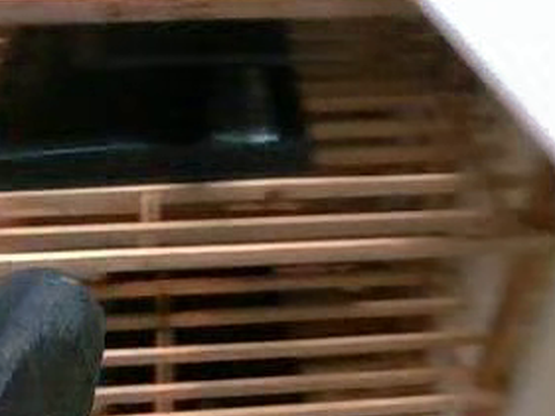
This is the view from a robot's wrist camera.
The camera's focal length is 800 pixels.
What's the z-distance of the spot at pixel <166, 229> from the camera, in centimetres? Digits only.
59

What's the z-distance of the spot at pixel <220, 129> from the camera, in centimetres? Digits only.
64

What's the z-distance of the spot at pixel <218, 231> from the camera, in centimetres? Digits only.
60

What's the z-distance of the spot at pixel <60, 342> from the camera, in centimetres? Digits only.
8

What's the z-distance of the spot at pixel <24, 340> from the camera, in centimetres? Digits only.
8

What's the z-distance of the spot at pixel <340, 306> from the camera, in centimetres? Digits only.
79

